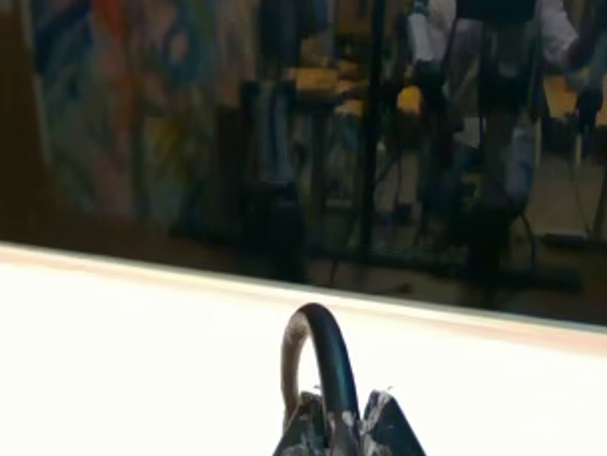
* **distance from camera to the spot at pixel [598, 339]:** 459 mm
* **camera-to-spot at pixel [34, 339] distance:** 594 mm
* **the spot at pixel [162, 204] distance from viewpoint:** 585 mm
* **the spot at pixel [414, 367] camera depth:** 497 mm
* **camera-to-spot at pixel [8, 261] distance:** 605 mm
* **direct distance the spot at pixel [82, 289]–the spot at pixel [8, 261]:** 92 mm
* **sensor-to-spot at pixel [243, 170] distance:** 554 mm
* **the spot at pixel [82, 289] depth value:** 565 mm
